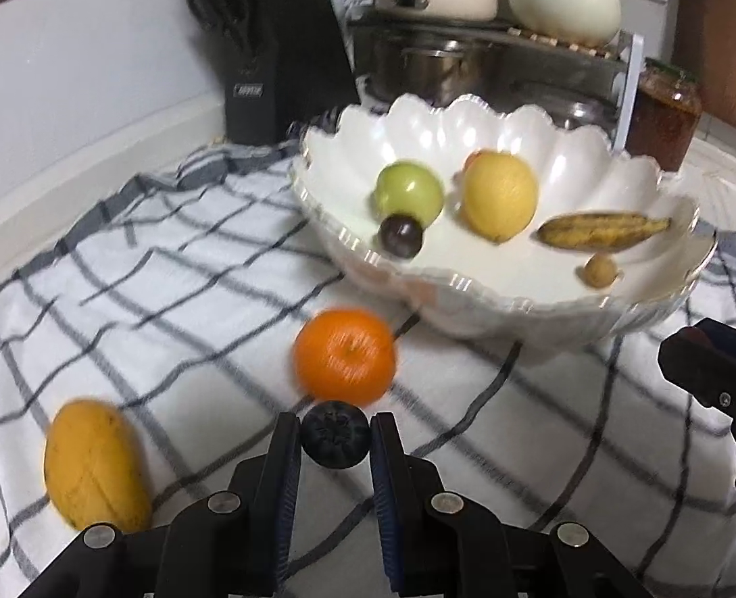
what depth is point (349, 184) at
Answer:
Around 30.0 cm.
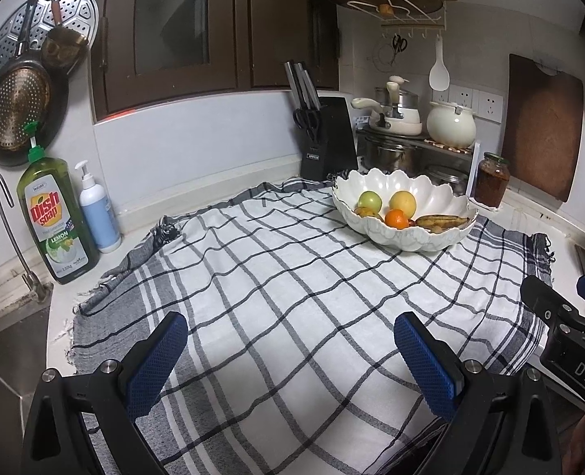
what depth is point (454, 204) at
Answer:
Around 44.5 cm.
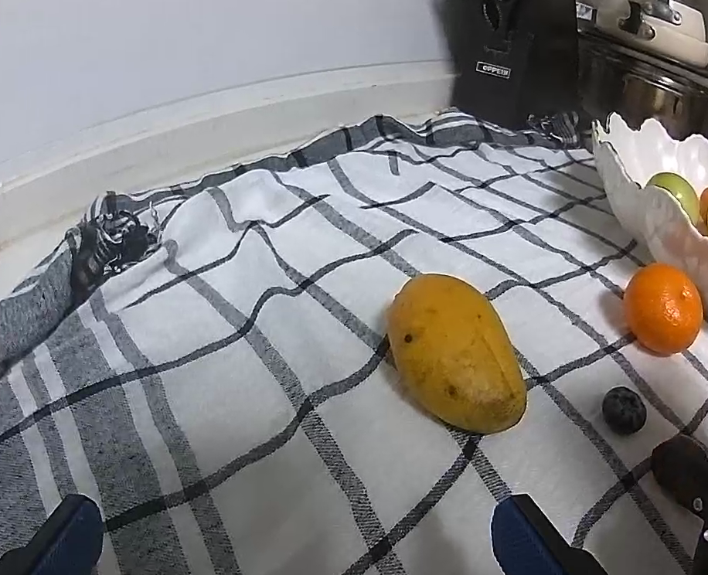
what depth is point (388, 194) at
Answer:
Around 33.7 cm.
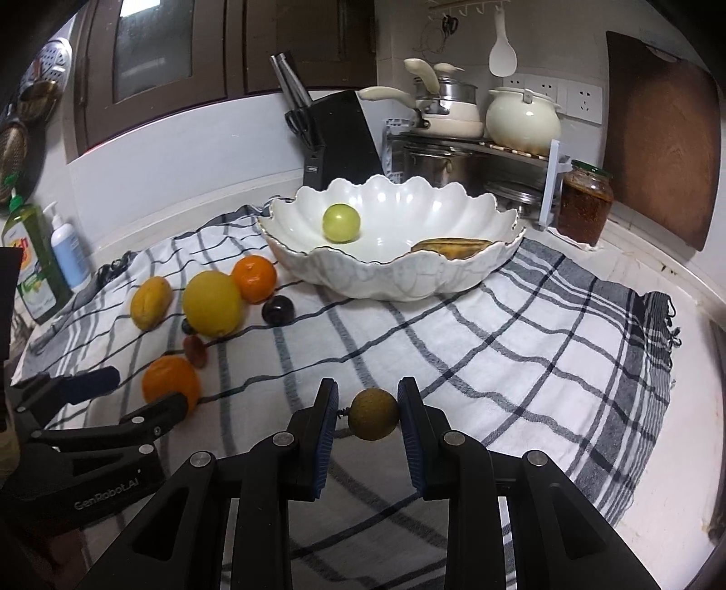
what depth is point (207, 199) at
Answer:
Around 46.8 cm.
